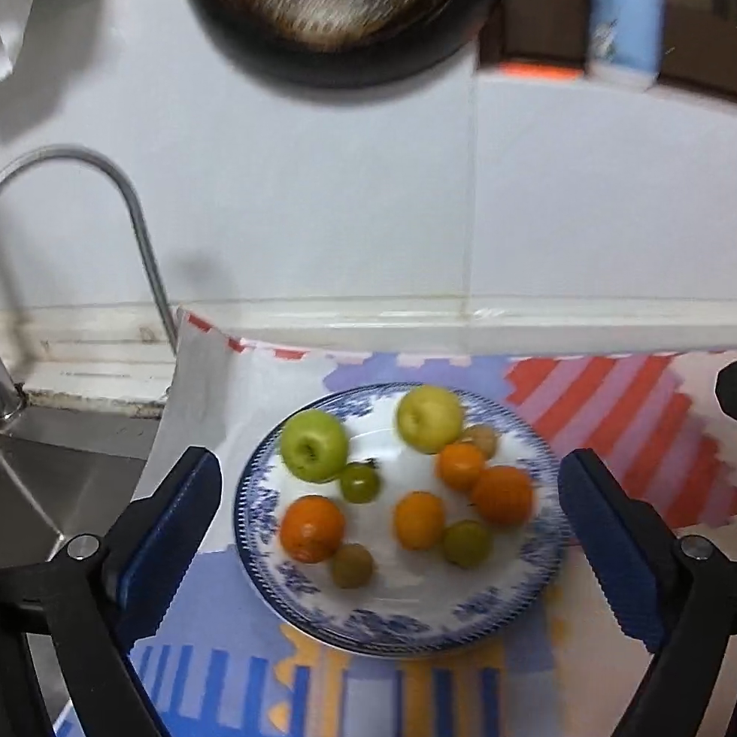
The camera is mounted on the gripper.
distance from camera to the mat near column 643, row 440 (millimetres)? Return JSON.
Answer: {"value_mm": 323}
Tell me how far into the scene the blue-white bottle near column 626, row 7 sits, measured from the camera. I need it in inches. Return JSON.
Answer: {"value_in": 10.0}
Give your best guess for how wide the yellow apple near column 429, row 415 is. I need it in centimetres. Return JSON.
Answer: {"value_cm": 4.7}
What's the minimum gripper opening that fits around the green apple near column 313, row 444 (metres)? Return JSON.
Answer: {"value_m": 0.047}
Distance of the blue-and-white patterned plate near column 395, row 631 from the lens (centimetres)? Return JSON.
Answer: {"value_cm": 20.8}
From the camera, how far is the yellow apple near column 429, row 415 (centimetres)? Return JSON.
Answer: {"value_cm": 30.4}
